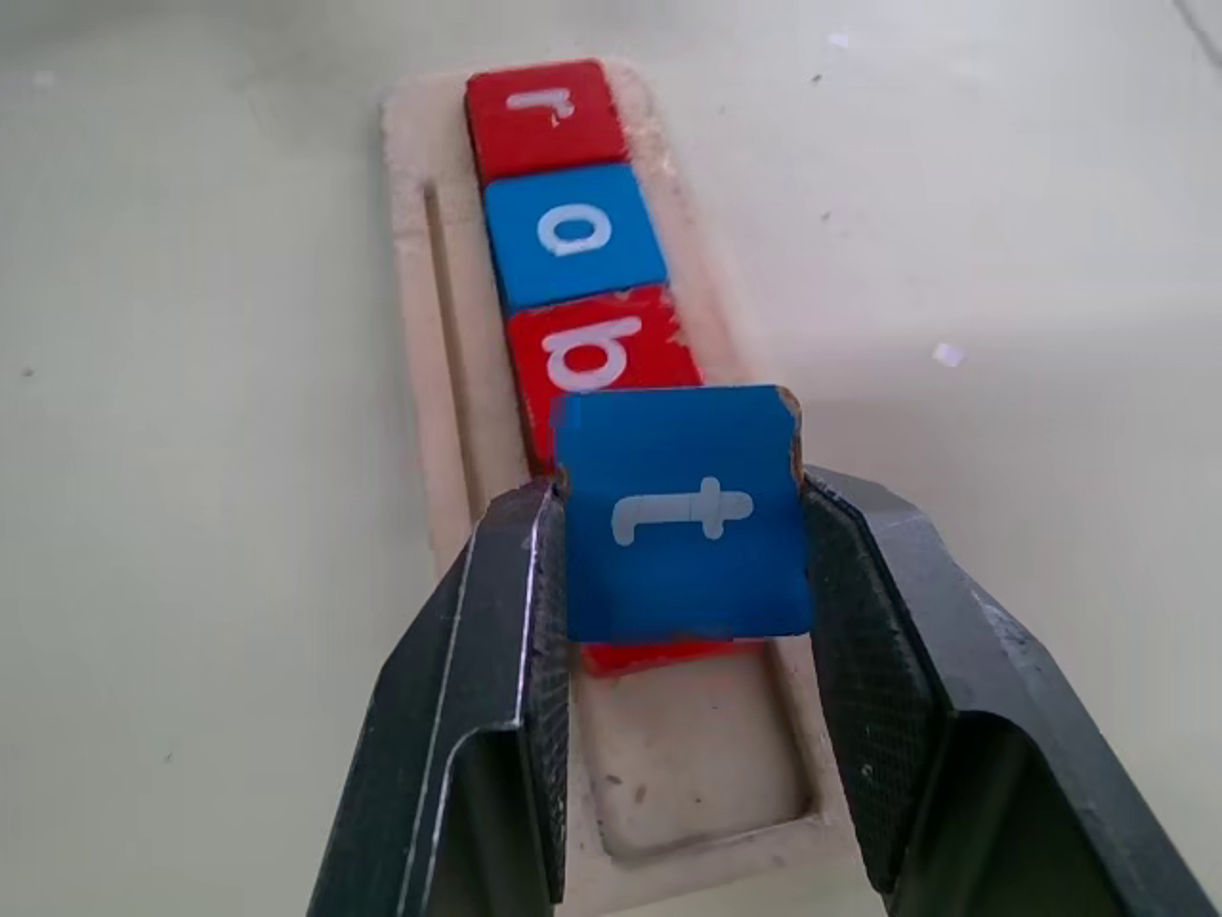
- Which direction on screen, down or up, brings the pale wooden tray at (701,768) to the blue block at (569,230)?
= up
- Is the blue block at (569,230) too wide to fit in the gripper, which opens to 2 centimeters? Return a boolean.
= true
